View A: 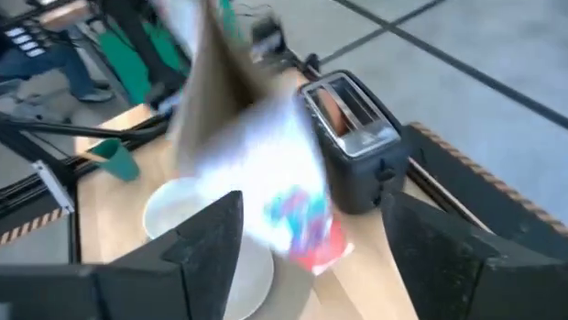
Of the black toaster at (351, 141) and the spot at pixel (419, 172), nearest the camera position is the black toaster at (351, 141).
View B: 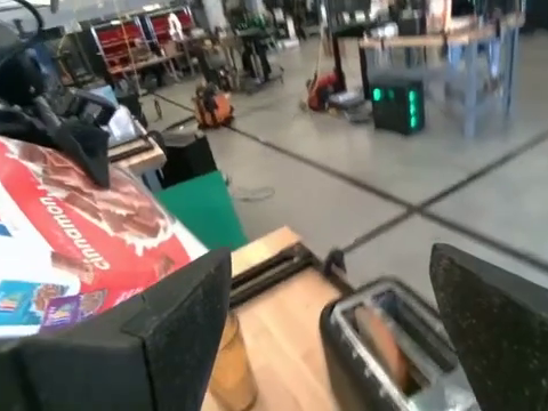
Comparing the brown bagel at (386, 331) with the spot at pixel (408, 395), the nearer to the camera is the spot at pixel (408, 395).
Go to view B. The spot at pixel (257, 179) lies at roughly 3.70 meters from the camera.
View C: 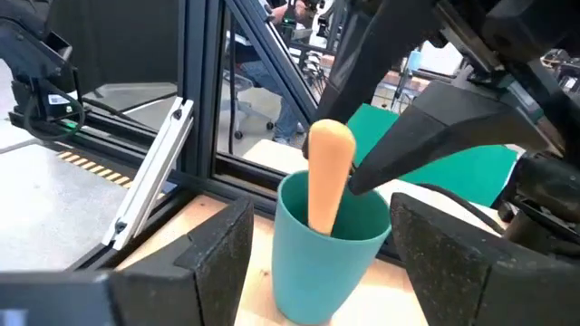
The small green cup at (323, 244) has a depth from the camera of 0.17 meters.
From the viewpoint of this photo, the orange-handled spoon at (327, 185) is 0.14 meters away.
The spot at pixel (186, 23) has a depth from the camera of 0.28 meters.
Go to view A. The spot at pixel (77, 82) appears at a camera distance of 2.28 meters.
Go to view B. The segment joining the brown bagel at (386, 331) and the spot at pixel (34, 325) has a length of 0.35 meters.
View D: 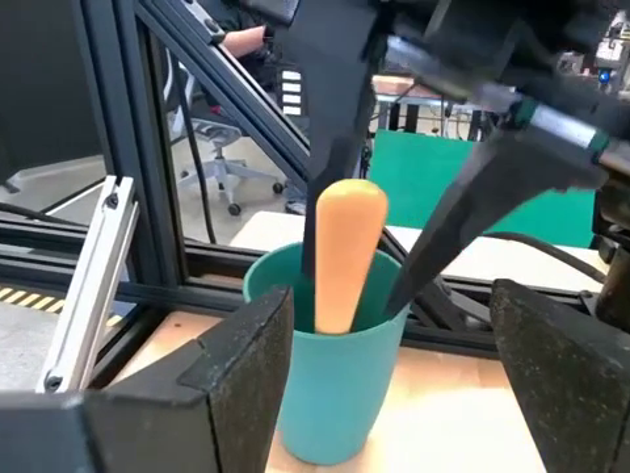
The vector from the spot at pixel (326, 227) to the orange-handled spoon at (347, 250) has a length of 0.01 meters.
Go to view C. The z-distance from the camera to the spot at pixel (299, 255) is 0.19 meters.
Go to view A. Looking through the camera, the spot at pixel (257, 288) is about 0.54 meters away.
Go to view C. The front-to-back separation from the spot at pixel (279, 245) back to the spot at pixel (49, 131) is 0.19 meters.
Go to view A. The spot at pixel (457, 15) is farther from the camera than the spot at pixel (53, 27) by 0.60 meters.
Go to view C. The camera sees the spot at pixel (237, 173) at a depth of 0.39 meters.
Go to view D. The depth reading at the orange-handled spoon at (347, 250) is 0.13 meters.
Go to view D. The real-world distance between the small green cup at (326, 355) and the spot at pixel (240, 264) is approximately 0.22 meters.
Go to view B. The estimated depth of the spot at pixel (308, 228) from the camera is 2.67 meters.
